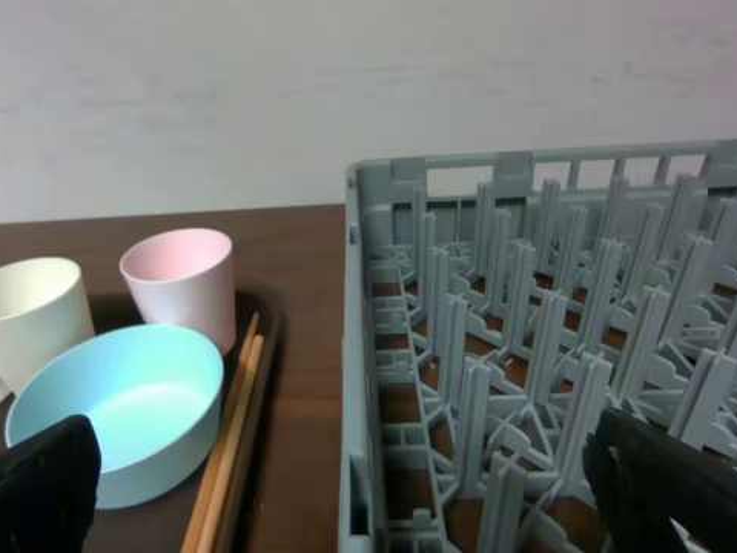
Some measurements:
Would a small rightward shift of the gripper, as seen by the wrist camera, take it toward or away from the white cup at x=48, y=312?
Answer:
away from
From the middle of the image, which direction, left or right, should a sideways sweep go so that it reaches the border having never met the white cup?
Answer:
right
